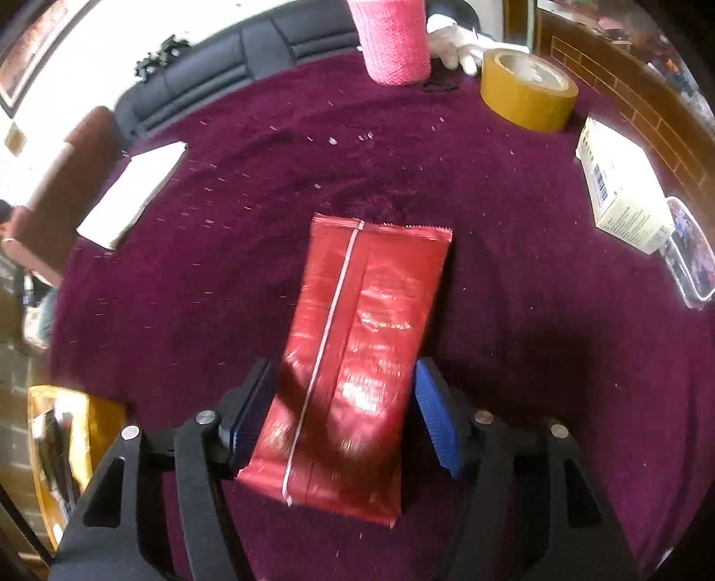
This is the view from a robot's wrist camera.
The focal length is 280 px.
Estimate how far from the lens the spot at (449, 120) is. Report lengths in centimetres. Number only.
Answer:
19.5
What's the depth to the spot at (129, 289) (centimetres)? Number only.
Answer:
20.4
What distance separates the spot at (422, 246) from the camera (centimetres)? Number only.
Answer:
13.3
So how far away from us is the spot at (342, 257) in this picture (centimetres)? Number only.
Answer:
13.6
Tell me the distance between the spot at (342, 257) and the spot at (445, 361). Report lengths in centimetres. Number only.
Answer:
7.2
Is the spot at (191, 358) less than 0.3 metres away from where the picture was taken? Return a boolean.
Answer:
true
